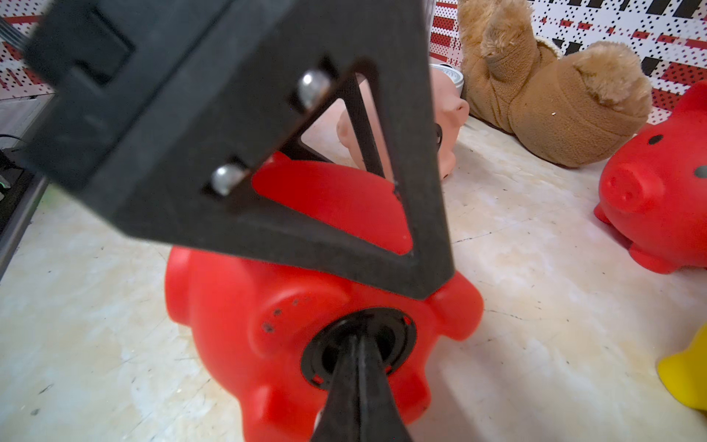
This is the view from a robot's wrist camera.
I'd like the distance from the camera to the point at (634, 130). A rough figure will do. Tell me briefly.
Answer:
The depth at the point at (634, 130) is 243 mm.
Could you estimate how far the point at (202, 68) is from the camera? A rough figure will do. Tell me briefly.
Answer:
The depth of the point at (202, 68) is 37 mm.
Find the depth of the point at (527, 312). A rough figure will do. Use a full sentence.
Answer:
In camera coordinates, the point at (527, 312) has a depth of 172 mm.
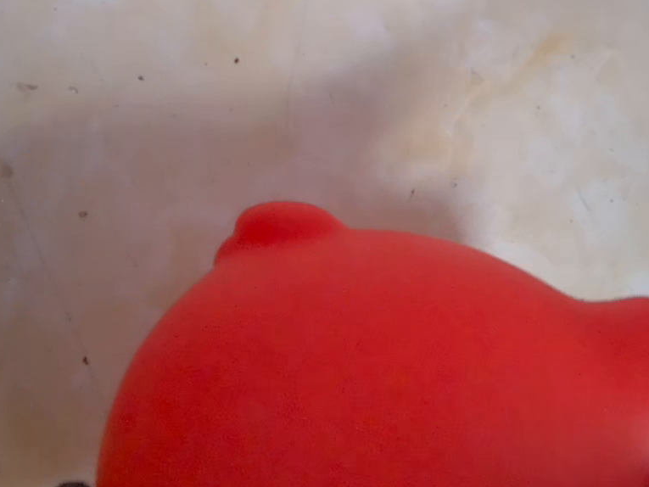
I'd like the distance from the camera to the point at (316, 338). A rough figure will do. Tell me briefly.
Answer:
The depth at the point at (316, 338) is 83 mm.
Could you estimate how far the point at (280, 300) is from the camera? A rough figure will do. Tell me briefly.
Answer:
The depth of the point at (280, 300) is 88 mm.
Find the depth of the point at (117, 450). A rough figure will do. Use a full sentence.
Answer:
In camera coordinates, the point at (117, 450) has a depth of 87 mm.
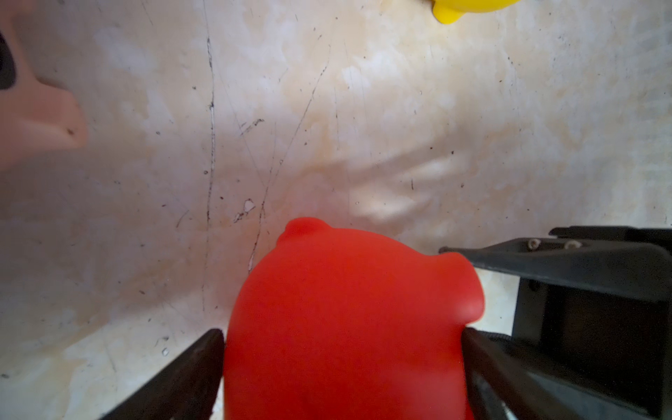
I'd like the distance from the camera to the point at (544, 397). A rough figure will do. Tell me briefly.
Answer:
The depth at the point at (544, 397) is 62 mm.
Could you estimate how far the point at (247, 105) is from the camera? A rough figure will do. Tell me briefly.
Answer:
The depth of the point at (247, 105) is 141 mm.
Find the depth of the point at (262, 271). A rough figure will do. Use a full sentence.
Answer:
In camera coordinates, the point at (262, 271) has a depth of 87 mm.
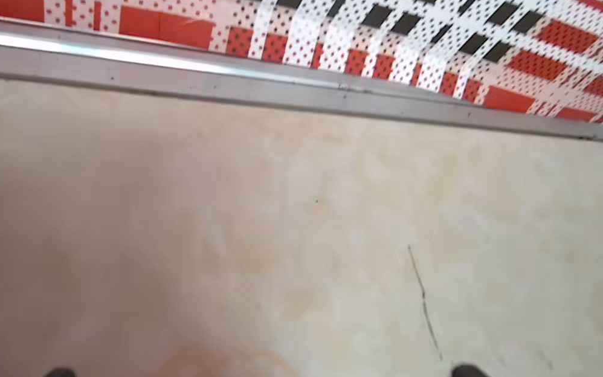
I'd like the distance from the camera to the point at (464, 304). A rough figure will do. Tell me briefly.
Answer:
The depth at the point at (464, 304) is 287 mm.
Could you estimate how far the point at (222, 338) is from the camera? A rough figure will do. Tell me briefly.
Answer:
The depth of the point at (222, 338) is 203 mm.
Find the depth of the point at (541, 92). A rough figure will do. Use a full sentence.
Answer:
In camera coordinates, the point at (541, 92) has a depth of 467 mm.
